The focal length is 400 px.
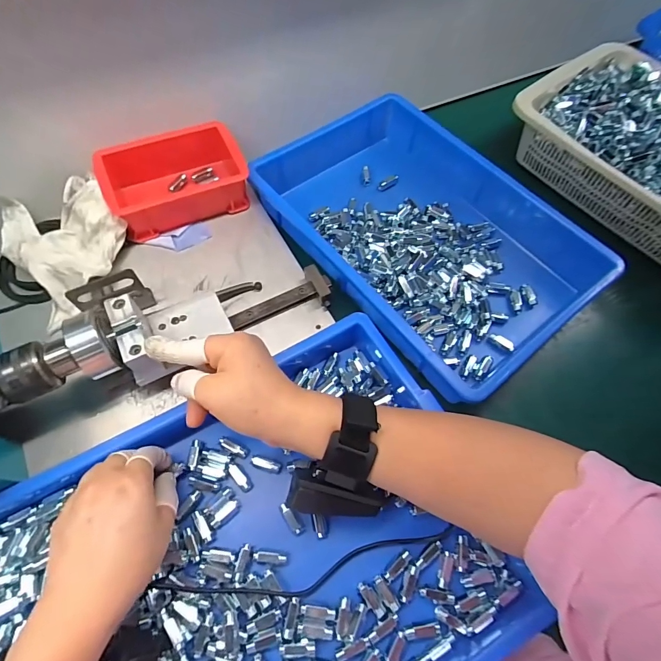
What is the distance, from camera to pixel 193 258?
44.4 centimetres

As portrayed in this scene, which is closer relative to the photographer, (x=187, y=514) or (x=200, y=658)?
(x=200, y=658)

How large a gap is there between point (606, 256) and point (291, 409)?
356mm

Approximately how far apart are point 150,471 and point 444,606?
256mm

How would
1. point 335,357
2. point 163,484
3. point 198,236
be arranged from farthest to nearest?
point 198,236, point 335,357, point 163,484

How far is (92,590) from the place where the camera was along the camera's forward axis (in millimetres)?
244

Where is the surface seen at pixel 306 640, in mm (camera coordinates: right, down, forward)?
(-19, 240, 306)

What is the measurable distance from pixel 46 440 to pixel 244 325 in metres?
0.20

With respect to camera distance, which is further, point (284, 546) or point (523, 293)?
point (523, 293)

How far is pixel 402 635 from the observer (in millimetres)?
306

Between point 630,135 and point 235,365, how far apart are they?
53.0 centimetres

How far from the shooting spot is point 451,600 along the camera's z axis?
0.32m

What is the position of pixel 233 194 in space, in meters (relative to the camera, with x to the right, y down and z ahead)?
(-0.113, -0.158, 0.460)

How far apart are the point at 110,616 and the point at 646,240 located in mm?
639

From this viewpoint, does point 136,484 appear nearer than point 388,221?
Yes

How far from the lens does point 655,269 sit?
1.433ft

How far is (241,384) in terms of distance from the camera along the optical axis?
277mm

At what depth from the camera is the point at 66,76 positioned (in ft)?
1.33

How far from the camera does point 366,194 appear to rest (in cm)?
52.5

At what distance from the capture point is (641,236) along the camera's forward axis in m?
0.48

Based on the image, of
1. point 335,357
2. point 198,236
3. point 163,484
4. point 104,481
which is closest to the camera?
point 104,481

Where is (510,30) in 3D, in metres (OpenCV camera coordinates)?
(0.286, -0.477, 0.628)

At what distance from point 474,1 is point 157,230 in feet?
2.09
